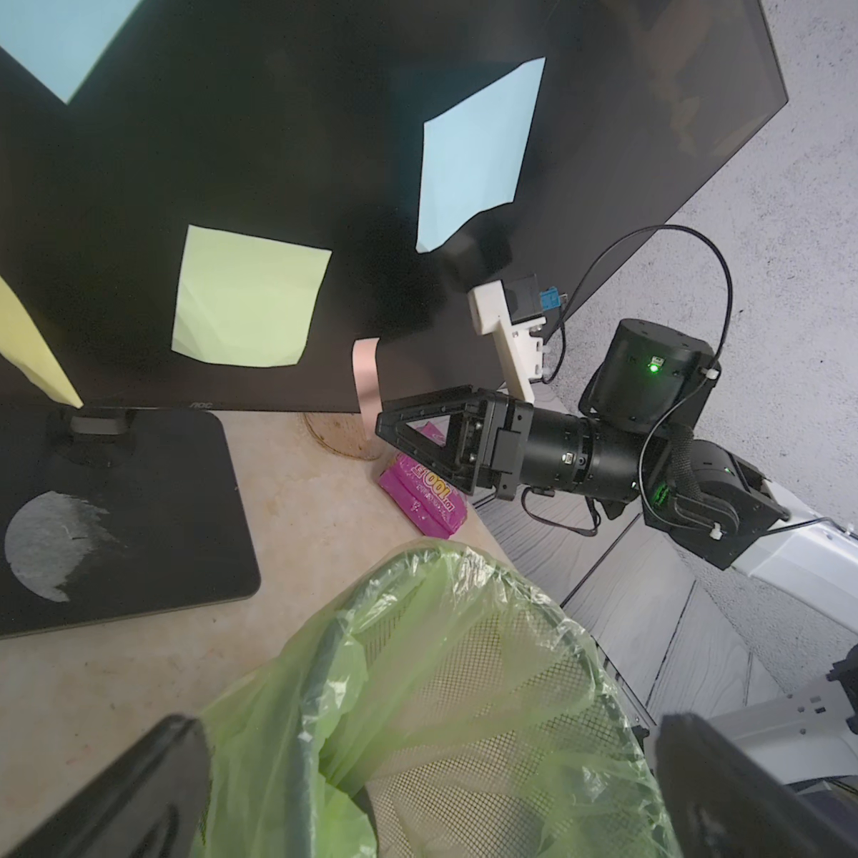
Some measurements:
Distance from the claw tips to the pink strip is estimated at 11.3 inches.
